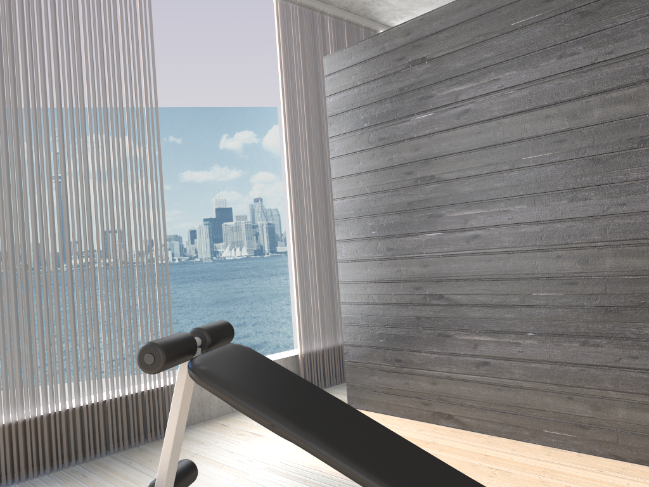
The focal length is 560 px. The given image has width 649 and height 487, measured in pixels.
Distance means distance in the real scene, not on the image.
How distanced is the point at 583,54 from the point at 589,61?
0.04 meters

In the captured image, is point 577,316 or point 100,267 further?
point 100,267

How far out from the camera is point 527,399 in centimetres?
259

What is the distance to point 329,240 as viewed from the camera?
4043 mm

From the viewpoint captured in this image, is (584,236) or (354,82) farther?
(354,82)

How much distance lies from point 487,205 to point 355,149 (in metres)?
0.92

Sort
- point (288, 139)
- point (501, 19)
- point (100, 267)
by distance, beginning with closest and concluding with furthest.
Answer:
point (501, 19)
point (100, 267)
point (288, 139)

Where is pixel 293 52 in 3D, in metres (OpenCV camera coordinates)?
(-0.21, -1.33, 3.91)

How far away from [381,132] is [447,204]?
23.5 inches

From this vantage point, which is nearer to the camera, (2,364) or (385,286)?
(2,364)

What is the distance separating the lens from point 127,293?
296 cm

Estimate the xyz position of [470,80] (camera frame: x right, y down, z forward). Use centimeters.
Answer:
(71, -80, 274)

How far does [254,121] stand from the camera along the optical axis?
32800 mm

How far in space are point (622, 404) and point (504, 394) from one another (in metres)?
0.52

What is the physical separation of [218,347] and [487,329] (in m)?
1.56

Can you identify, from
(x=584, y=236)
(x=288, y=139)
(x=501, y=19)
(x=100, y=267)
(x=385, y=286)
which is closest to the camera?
(x=584, y=236)

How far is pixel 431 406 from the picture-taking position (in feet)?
9.76

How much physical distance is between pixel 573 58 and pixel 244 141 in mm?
31183

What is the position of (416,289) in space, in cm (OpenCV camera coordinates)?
(49, 25, 302)

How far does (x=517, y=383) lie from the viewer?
2.62m

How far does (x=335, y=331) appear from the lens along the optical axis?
4.03m

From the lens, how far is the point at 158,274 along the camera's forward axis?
309cm

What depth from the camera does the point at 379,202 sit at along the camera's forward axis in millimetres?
3176
